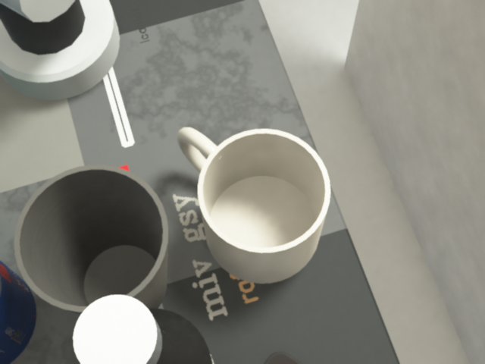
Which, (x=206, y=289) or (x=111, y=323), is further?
(x=206, y=289)

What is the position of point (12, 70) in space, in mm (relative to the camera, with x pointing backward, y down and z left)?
(-534, -80, 165)

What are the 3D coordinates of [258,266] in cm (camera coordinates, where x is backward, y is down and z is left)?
(-46.8, 5.3, -1.0)

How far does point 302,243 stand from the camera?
44.6 centimetres

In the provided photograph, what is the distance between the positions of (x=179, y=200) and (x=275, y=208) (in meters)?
0.069

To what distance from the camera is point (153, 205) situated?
1.391 ft

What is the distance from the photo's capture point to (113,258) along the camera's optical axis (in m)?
0.513

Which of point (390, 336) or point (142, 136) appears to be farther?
point (390, 336)

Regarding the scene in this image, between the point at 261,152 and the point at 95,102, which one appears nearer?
the point at 261,152

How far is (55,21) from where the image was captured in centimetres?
50.9

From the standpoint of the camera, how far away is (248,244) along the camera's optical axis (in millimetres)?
515

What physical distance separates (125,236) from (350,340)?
0.166 meters

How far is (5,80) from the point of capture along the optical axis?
55.7 centimetres

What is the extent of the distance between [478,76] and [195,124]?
482 millimetres

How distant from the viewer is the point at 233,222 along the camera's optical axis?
1.710ft

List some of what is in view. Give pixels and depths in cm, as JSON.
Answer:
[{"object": "cup", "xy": [93, 239], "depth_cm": 49.4}]

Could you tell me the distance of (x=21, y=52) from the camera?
1.767 ft

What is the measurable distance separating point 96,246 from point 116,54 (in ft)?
0.511
